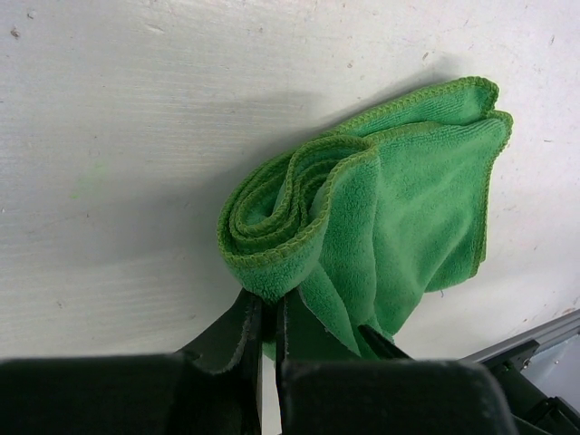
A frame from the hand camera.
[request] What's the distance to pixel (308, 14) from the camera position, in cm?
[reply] 13.6 centimeters
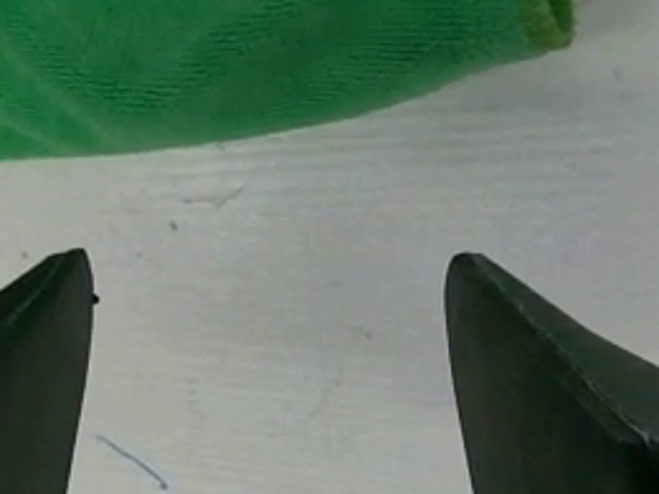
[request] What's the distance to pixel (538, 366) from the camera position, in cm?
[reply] 10.1 centimeters
